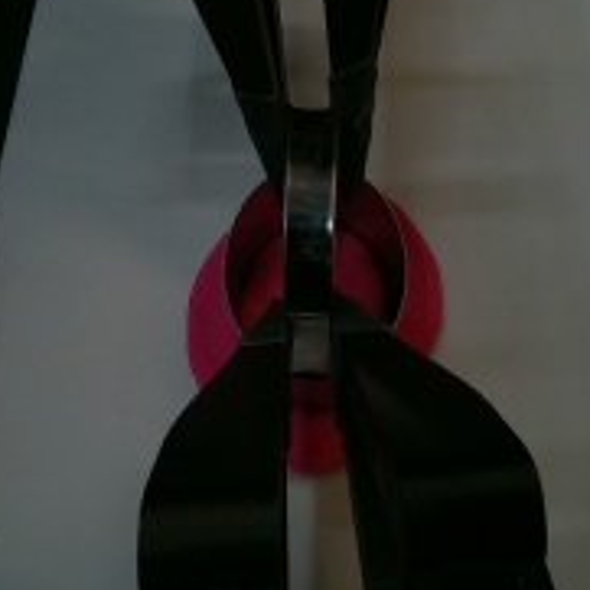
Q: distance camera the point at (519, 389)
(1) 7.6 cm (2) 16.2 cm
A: 2
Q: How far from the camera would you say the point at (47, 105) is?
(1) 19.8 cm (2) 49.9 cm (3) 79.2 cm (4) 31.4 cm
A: 1
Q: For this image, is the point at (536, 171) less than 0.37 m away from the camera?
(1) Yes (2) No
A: 1
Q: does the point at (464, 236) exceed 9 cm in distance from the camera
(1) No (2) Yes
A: 2
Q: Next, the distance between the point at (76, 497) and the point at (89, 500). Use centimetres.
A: 0.4 cm
